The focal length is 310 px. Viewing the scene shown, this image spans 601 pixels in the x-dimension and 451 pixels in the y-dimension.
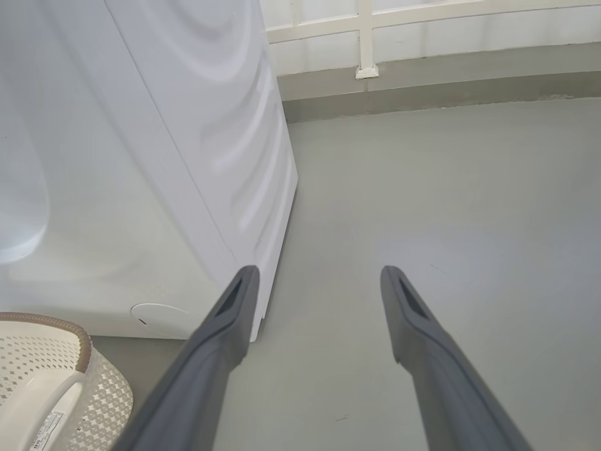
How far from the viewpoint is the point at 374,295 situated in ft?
1.541

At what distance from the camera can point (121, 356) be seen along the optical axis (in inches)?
18.85

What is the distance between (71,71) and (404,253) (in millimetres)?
479

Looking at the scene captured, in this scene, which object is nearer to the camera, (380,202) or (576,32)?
(380,202)

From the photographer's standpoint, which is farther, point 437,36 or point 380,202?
point 437,36

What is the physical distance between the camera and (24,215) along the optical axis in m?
0.319

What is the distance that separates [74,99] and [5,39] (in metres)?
0.045

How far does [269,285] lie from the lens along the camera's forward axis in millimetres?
497

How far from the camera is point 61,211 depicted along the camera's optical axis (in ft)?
0.912

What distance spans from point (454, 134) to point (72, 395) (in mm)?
848

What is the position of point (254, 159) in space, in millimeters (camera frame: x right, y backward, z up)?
(-65, -444, 95)

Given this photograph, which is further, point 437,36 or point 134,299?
point 437,36

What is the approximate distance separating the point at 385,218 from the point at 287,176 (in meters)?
0.211

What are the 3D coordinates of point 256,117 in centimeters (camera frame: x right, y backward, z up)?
(-6.3, -44.9, 15.8)

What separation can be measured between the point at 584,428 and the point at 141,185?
49.6cm

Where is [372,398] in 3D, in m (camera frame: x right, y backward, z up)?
(0.089, -0.369, -0.211)

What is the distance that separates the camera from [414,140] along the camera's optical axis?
75.1cm

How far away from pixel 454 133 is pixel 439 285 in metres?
0.460

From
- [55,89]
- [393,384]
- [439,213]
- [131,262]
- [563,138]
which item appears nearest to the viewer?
[55,89]

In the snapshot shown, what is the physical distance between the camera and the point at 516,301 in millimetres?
417

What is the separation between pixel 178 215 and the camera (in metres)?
0.275

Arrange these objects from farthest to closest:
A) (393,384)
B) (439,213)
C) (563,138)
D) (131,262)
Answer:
1. (563,138)
2. (439,213)
3. (393,384)
4. (131,262)

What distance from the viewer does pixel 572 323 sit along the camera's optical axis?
14.95 inches
